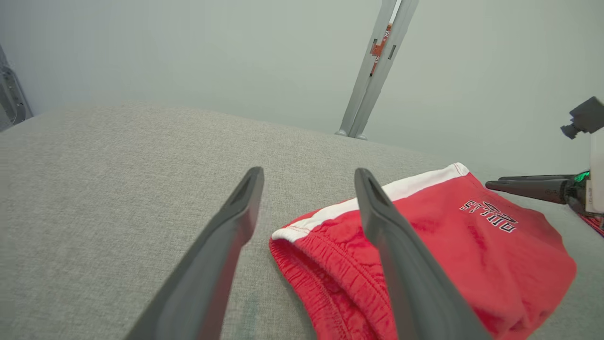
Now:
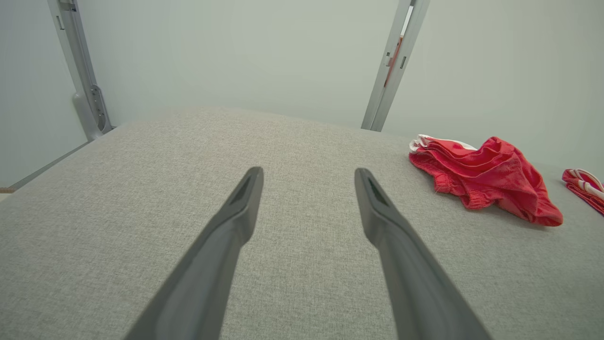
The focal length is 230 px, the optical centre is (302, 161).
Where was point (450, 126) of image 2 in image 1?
[438, 129]
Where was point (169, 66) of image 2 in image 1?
[99, 44]
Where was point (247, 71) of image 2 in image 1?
[202, 53]
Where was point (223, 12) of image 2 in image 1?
out of view
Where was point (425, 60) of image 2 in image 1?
[417, 52]
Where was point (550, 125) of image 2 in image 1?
[541, 131]
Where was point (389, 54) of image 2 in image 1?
[376, 40]
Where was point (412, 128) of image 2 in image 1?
[397, 129]
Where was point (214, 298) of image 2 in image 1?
on the gripper
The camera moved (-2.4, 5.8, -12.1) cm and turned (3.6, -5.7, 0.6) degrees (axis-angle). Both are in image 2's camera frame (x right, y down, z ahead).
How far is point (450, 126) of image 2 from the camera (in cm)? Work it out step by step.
Same point in image 1: (438, 129)
Lens distortion: small
With the camera's turn undone = (438, 129) rotated by (-3.6, 5.7, -0.6) degrees = (469, 140)
Disparity in x = 469 − 450 = 19 px
Pixels from centre = 469 − 302 = 167 px
Depth = (focal length × move right − pixels from centre × move ahead) ÷ disparity = (230 × (-2.4) − 167 × (-12.1)) ÷ 19 = (-552 − (-2020.7)) ÷ 19 = 1468.7 ÷ 19 = 77.3 cm
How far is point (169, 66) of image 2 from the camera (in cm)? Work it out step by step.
Same point in image 1: (99, 44)
Lens distortion: too large to triangulate
Depth by eye ≈ 76.8 cm
